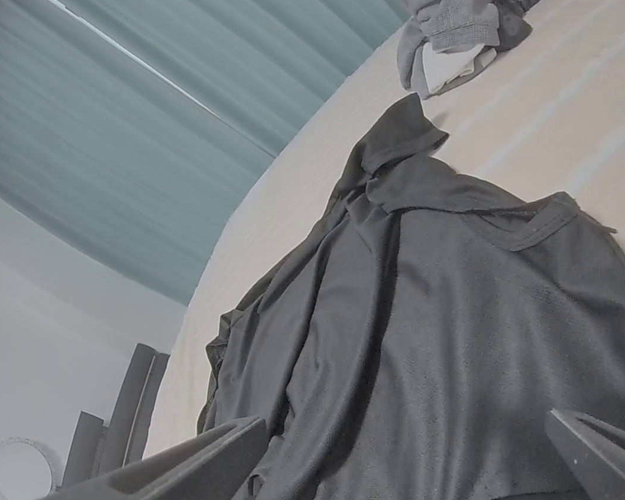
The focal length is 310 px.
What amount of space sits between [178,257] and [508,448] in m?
2.49

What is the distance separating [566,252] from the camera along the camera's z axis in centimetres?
10.7

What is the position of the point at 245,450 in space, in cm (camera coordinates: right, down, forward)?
(-2.3, 5.8, 8.2)

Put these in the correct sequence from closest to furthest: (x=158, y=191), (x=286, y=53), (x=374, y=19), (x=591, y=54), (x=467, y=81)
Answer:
(x=591, y=54)
(x=467, y=81)
(x=374, y=19)
(x=286, y=53)
(x=158, y=191)

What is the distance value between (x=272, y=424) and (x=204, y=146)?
1.76 metres

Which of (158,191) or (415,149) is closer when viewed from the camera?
(415,149)

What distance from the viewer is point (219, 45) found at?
1.39 meters

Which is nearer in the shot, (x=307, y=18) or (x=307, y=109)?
(x=307, y=18)

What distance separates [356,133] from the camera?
1.826 feet

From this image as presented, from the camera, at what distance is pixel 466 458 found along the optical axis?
0.373 ft

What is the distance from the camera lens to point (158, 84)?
1.53 metres

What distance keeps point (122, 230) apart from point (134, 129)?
81.2 cm

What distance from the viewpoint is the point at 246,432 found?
3.33 inches

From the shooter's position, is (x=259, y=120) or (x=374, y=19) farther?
(x=259, y=120)

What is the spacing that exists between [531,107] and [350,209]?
0.21 metres

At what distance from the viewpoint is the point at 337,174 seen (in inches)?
20.33

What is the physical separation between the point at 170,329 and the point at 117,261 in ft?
2.28

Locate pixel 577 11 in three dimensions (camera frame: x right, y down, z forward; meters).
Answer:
(0.269, -0.279, 0.203)

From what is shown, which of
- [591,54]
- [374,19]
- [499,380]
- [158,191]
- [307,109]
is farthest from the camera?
[158,191]

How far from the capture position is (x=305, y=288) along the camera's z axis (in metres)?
0.37

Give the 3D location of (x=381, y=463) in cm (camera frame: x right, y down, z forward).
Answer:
(3.5, 12.7, 15.5)

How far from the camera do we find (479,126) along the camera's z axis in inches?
9.85

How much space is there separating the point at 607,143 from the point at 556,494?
0.649ft
